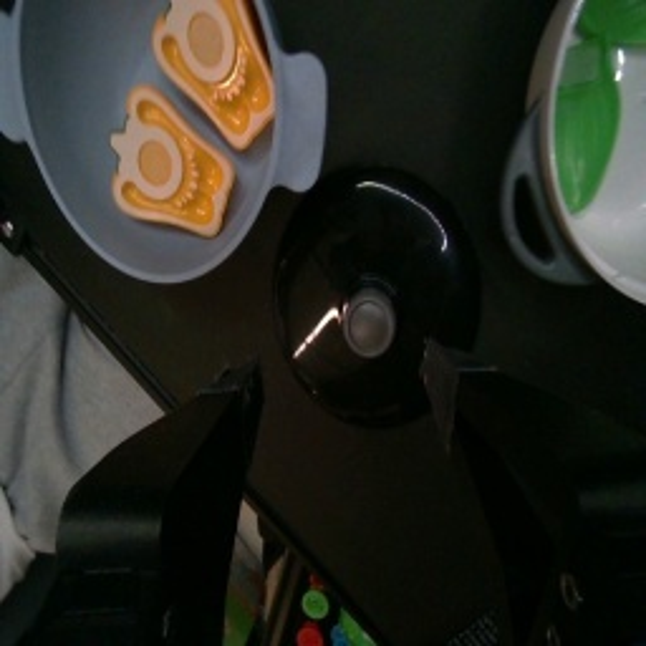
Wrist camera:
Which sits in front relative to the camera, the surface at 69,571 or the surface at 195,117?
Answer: The nearer to the camera, of the surface at 69,571 and the surface at 195,117, is the surface at 69,571.
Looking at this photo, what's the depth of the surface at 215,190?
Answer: Seen from the camera, the surface at 215,190 lies at a depth of 0.172 m.
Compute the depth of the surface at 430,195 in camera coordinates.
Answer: Measured from the camera, the surface at 430,195 is 0.179 m away.
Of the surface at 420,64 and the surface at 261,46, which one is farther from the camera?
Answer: As for the surface at 261,46 and the surface at 420,64, the farther away is the surface at 420,64.
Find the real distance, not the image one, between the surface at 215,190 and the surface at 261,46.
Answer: The vector from the surface at 215,190 to the surface at 261,46 has a length of 0.049 m.
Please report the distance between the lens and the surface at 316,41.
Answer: As far as I can tell, the surface at 316,41 is 0.179 m from the camera.
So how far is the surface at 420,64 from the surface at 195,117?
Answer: The distance separating the surface at 420,64 and the surface at 195,117 is roughly 0.100 m.
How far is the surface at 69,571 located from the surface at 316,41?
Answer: Taking depth into account, the surface at 69,571 and the surface at 316,41 are 0.174 m apart.
